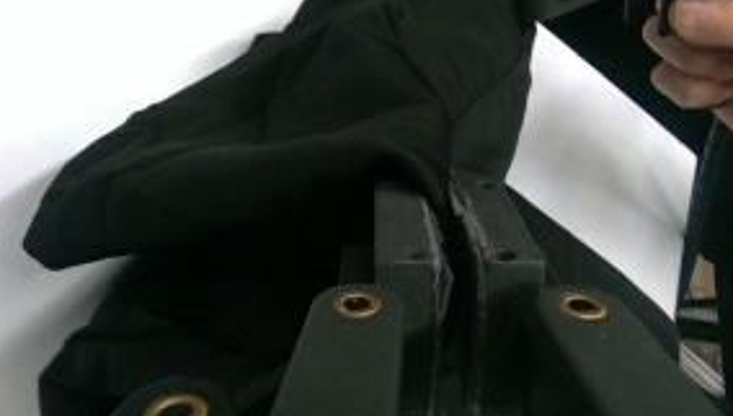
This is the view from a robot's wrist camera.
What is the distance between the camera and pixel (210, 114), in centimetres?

Estimated at 18.7cm.

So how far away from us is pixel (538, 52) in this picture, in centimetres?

About 40.6cm from the camera.

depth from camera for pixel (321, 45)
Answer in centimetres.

Somewhere near 18.2cm.

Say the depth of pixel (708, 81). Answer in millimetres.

I'd estimate 269mm.

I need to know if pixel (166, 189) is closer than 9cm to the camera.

No

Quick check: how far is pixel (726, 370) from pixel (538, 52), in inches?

Just about 29.7in.

